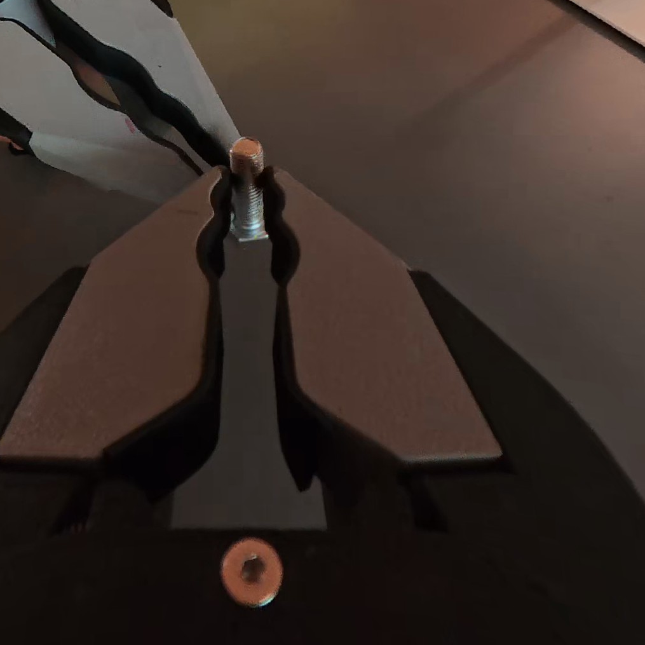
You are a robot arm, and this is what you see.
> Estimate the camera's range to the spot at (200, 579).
approx. 54 millimetres
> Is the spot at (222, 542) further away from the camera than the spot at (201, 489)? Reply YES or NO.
NO
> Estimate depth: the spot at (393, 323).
approx. 89 millimetres
